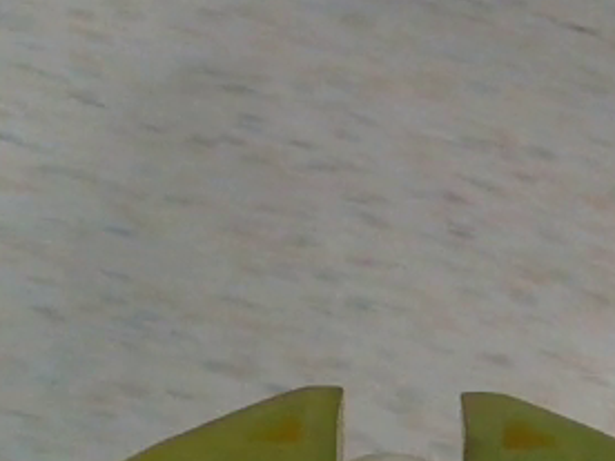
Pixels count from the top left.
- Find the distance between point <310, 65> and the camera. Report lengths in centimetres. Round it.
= 19
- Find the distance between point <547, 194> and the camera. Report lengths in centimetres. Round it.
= 20
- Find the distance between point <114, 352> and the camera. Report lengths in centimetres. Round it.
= 19
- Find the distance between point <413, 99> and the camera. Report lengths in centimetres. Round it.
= 19
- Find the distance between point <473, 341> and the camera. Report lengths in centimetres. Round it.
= 20
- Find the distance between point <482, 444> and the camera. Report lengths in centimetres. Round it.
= 8
